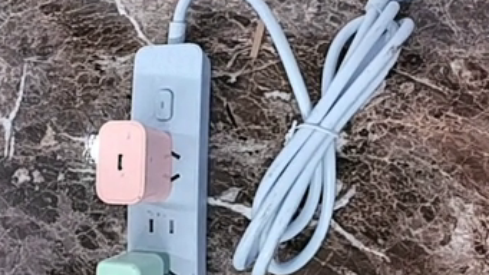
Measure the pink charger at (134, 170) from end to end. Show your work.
True size ≈ 4.2 cm
Edges: (134, 121), (134, 204)
Size in pixels = 204 − 121 = 83 px
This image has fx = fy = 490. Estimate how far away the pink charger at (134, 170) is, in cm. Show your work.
Depth = focal length × true size / size in pixels = 490 × 4.2 / 83 = 24.8 cm
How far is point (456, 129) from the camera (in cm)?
28.8
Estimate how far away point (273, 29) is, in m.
0.264
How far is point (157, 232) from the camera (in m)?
0.280
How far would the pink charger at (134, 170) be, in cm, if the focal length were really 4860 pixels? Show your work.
Depth = focal length × true size / size in pixels = 4860 × 4.2 / 83 = 245.9 cm
